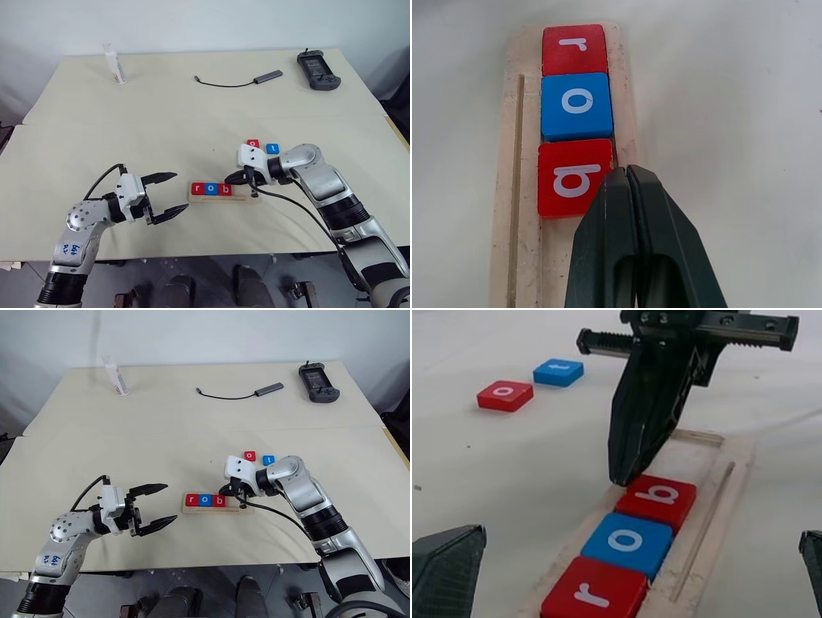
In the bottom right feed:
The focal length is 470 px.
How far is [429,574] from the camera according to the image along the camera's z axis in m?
0.070

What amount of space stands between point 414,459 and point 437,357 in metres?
0.201

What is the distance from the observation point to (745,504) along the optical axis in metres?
0.252

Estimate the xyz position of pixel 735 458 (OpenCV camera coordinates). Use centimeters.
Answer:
(6.7, -0.3, 27.0)

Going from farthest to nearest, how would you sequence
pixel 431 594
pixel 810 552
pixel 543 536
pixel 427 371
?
pixel 427 371 > pixel 543 536 > pixel 810 552 > pixel 431 594

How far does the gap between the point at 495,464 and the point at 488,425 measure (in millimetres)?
55

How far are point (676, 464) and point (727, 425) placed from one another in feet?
0.251

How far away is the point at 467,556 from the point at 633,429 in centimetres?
15.0

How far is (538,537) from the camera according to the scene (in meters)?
0.226

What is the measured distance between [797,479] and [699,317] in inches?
4.24

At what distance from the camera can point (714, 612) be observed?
0.626 feet

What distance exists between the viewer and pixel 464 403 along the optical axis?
36.4 centimetres

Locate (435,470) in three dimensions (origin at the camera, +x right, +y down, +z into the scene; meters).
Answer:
(-0.108, 0.004, 0.280)

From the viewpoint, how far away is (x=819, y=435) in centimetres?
30.8

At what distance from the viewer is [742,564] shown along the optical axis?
216mm

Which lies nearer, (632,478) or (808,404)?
(632,478)

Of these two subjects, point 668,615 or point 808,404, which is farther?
point 808,404

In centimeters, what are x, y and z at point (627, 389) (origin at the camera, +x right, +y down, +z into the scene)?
(0.5, -3.6, 23.6)

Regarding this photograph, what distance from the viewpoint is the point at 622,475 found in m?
0.231

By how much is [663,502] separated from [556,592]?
72 mm

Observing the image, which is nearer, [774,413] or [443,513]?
[443,513]

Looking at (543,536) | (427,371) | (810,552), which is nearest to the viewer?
(810,552)

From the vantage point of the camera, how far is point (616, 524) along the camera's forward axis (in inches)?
8.33
